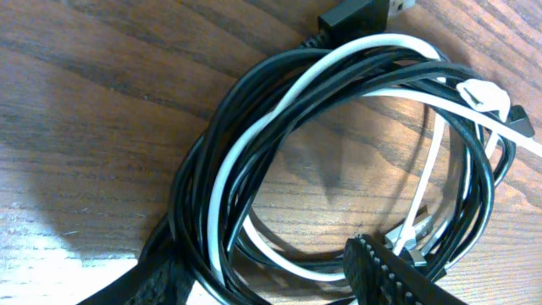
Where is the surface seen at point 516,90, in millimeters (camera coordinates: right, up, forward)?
(121, 31, 136)

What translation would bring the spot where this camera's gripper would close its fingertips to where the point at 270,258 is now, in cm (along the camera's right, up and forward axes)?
(0.0, -0.8, 1.3)

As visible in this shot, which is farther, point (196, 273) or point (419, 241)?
point (419, 241)

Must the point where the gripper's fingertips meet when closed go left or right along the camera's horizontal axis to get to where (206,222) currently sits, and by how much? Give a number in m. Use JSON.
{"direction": "left", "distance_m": 0.020}

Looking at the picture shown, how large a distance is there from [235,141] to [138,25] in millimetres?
40

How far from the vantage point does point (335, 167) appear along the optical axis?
4.29 inches

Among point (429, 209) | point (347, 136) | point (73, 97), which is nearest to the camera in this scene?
point (73, 97)

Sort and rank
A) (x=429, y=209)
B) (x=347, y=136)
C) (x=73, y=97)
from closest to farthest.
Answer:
(x=73, y=97) < (x=347, y=136) < (x=429, y=209)

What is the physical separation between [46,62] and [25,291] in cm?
6.8

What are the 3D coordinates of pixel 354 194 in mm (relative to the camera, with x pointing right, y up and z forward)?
(35, -18, 118)

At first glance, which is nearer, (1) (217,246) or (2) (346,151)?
(1) (217,246)

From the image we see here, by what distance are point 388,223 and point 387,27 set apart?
0.288 feet

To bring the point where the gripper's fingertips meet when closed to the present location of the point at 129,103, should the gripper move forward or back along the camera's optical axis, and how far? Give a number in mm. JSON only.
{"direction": "back", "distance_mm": 21}

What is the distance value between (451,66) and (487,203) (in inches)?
3.27

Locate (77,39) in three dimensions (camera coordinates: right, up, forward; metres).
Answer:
(-0.047, 0.027, 0.066)

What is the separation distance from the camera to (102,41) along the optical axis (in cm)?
6.8

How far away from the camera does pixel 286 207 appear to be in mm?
107

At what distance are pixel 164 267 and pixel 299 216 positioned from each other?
55mm

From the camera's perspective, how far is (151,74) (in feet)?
0.244

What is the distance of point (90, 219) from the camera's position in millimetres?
81

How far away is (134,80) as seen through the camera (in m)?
0.073

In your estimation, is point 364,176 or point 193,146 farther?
point 364,176

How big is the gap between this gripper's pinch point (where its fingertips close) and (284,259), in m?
0.020

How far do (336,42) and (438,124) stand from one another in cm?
6.6

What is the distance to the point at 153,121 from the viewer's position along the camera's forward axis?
0.258 ft

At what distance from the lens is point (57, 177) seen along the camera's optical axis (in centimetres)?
7.4

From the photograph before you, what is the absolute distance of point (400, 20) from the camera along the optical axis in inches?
3.84
